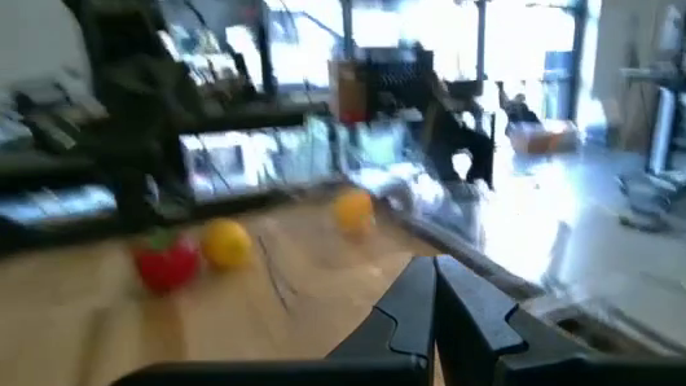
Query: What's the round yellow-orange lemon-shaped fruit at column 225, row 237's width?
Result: Side to side, the width of the round yellow-orange lemon-shaped fruit at column 225, row 237 is about 6.0 centimetres.
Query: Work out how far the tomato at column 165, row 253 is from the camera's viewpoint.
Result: Judging by eye, the tomato at column 165, row 253 is 46.8 centimetres from the camera.
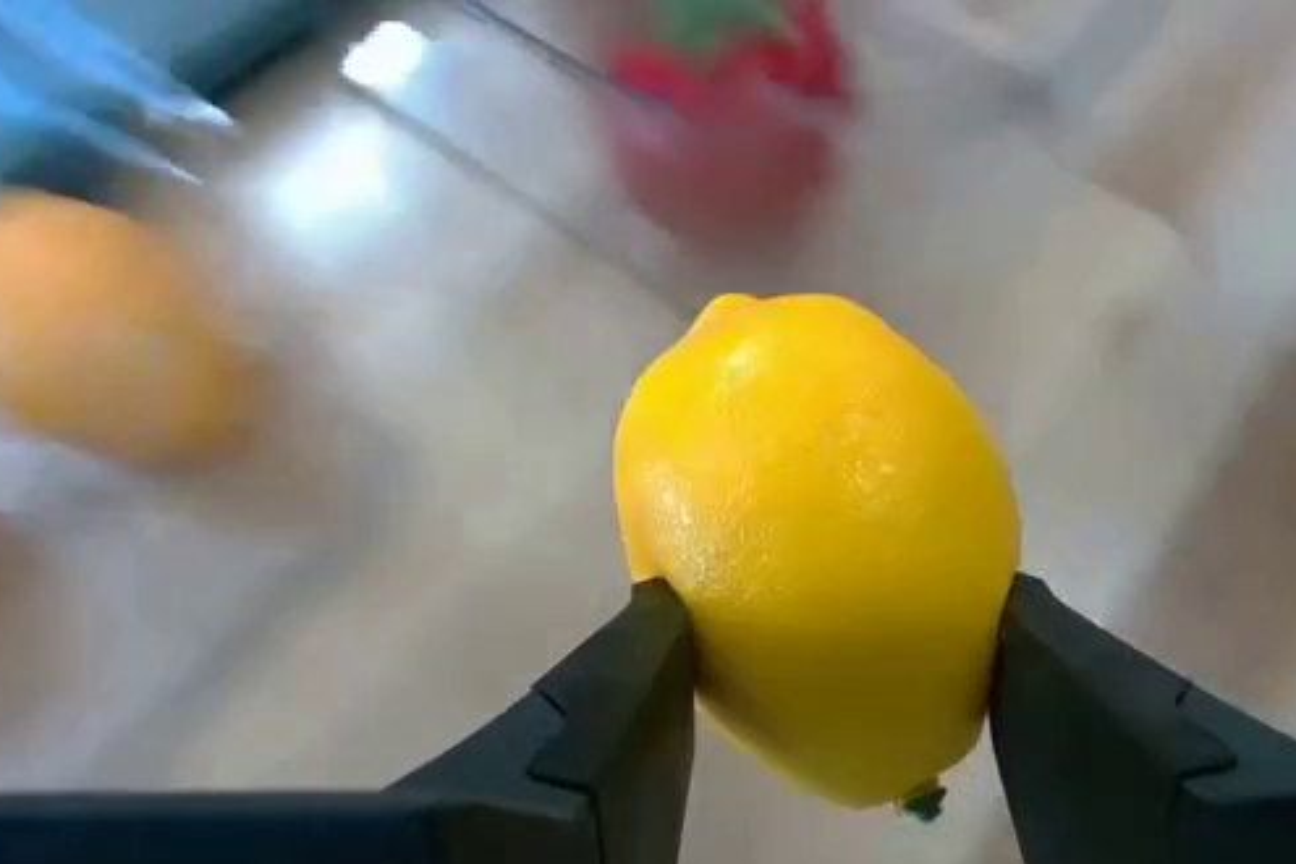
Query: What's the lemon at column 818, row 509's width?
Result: Side to side, the width of the lemon at column 818, row 509 is about 5.9 centimetres.
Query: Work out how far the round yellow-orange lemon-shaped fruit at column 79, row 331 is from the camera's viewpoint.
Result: Judging by eye, the round yellow-orange lemon-shaped fruit at column 79, row 331 is 19.2 centimetres from the camera.
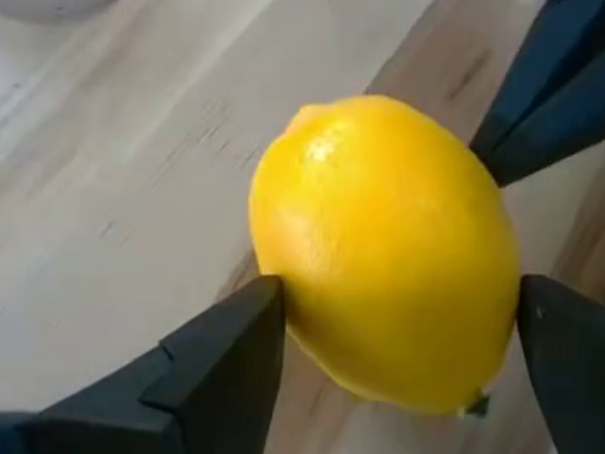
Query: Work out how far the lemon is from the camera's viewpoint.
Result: Judging by eye, the lemon is 9.6 centimetres from the camera.
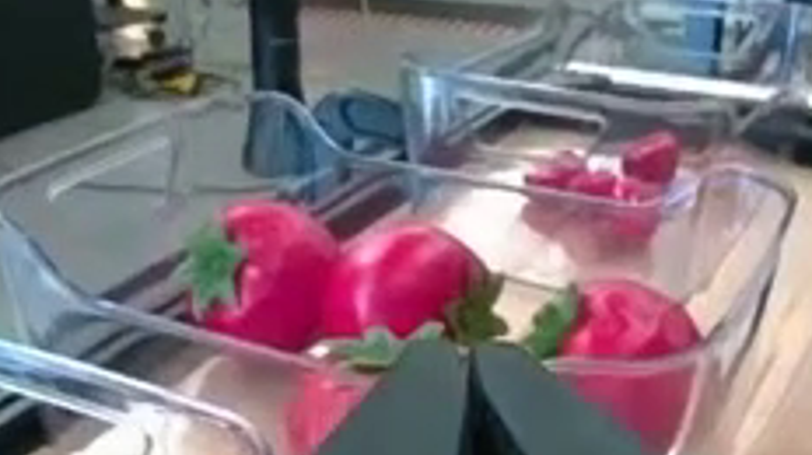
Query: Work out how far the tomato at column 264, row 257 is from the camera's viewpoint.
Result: Judging by eye, the tomato at column 264, row 257 is 46.1 centimetres from the camera.
